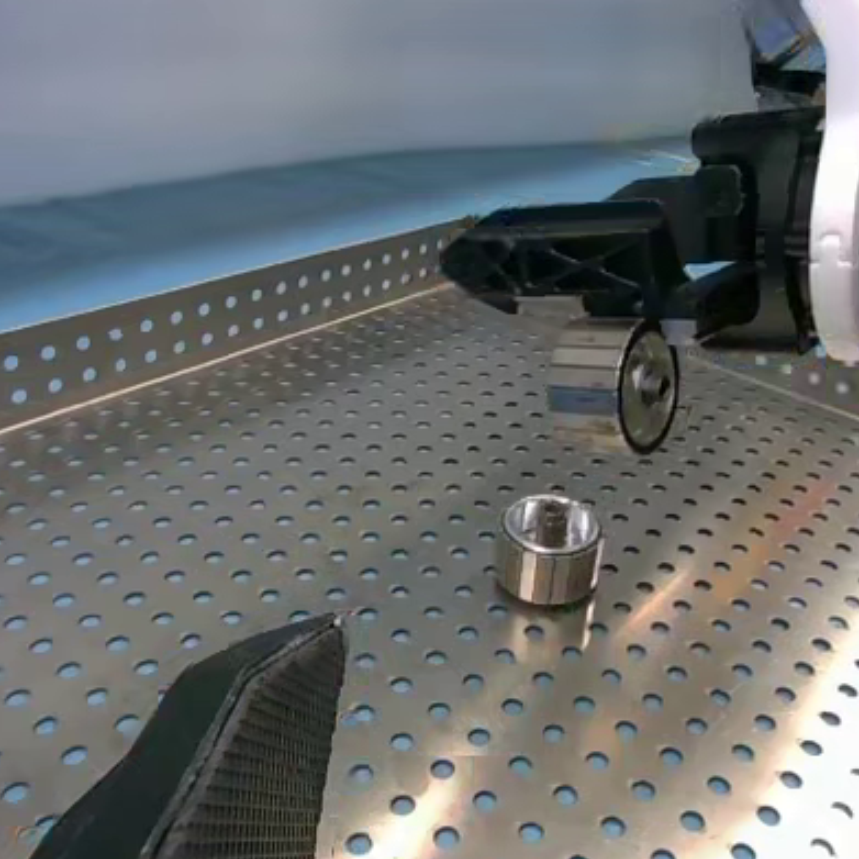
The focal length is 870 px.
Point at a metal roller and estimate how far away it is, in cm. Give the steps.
Location: (616, 376)
Edge pixels: (614, 319), (614, 449)
Apparent size = 449 - 319 = 130 px
Actual size: about 3.5 cm
Depth = focal length * actual size / apparent size = 870 * 3.5 / 130 = 23.4 cm
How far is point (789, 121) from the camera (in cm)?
22.0
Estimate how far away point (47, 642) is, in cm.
26.9
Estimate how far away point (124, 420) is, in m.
0.378
